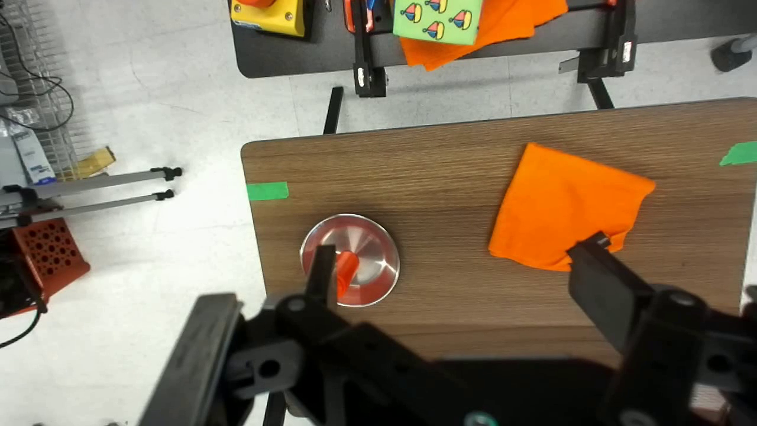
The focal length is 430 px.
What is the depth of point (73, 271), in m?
1.567
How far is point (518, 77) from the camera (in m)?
1.156
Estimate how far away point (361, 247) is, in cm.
60.7
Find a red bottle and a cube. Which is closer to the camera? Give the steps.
Red bottle: pixel (348, 267), depth ≈ 58.5 cm
Cube: pixel (437, 21), depth ≈ 42.7 cm
Compare the depths: 42.7 < 58.5
Closer to the camera: cube
